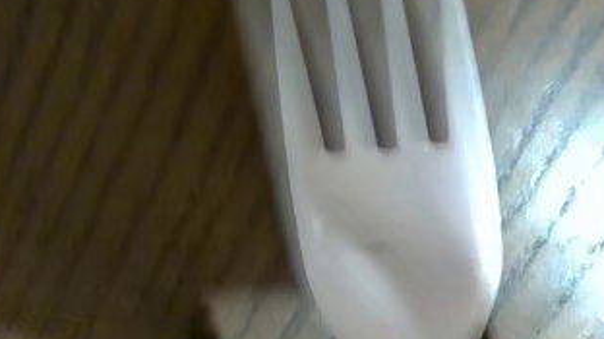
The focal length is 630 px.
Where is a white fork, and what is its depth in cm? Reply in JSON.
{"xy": [355, 35], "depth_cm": 7.1}
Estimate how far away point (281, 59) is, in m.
0.073
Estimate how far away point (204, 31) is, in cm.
7.3
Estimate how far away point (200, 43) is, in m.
0.073
